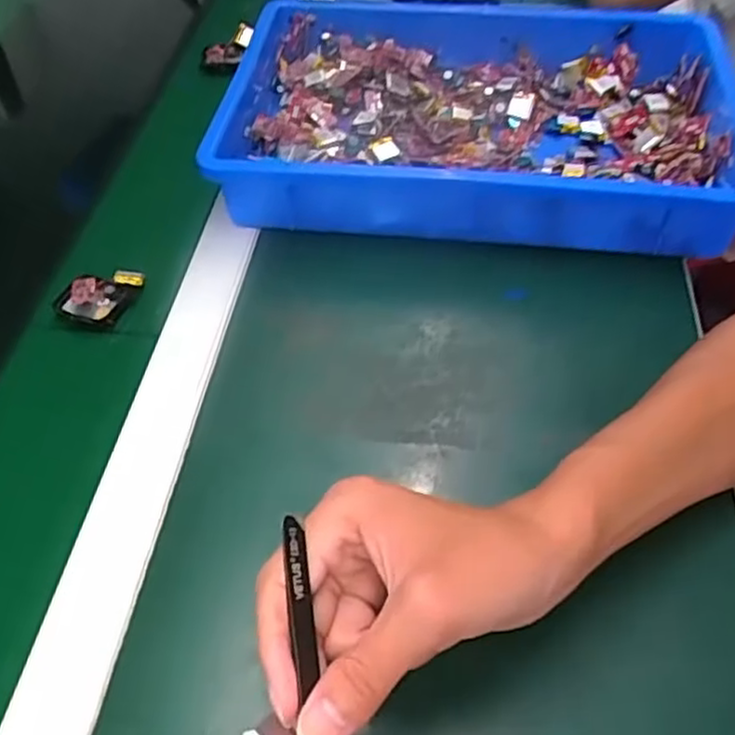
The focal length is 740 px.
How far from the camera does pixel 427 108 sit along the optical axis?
61.2cm

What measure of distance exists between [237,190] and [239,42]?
11.16 inches

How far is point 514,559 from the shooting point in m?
0.289

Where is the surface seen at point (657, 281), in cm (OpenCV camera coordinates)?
(19.3, -5.7, 49.6)

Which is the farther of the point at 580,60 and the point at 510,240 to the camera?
the point at 580,60

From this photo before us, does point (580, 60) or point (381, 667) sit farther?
point (580, 60)

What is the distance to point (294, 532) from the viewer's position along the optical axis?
0.973 feet

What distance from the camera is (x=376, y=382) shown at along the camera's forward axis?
44.1cm

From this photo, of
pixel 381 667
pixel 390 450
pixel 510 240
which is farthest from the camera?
pixel 510 240

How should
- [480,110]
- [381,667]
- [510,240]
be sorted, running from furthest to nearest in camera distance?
1. [480,110]
2. [510,240]
3. [381,667]

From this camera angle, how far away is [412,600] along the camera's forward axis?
0.879 ft

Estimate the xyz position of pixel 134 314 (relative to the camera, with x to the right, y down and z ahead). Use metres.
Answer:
(-0.155, -0.036, 0.487)

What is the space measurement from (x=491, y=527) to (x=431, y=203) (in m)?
0.257

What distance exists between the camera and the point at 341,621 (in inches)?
12.02

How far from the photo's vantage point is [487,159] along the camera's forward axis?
545mm

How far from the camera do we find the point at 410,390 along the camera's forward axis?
439 mm

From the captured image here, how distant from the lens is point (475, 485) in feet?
1.319

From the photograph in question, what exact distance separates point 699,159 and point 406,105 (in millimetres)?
232

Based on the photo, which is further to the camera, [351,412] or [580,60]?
[580,60]

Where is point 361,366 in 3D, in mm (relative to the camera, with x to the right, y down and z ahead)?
(-4, -1, 449)

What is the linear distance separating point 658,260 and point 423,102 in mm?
240

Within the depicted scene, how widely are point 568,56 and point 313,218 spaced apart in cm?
28.6

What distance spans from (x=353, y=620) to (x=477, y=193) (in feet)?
0.934
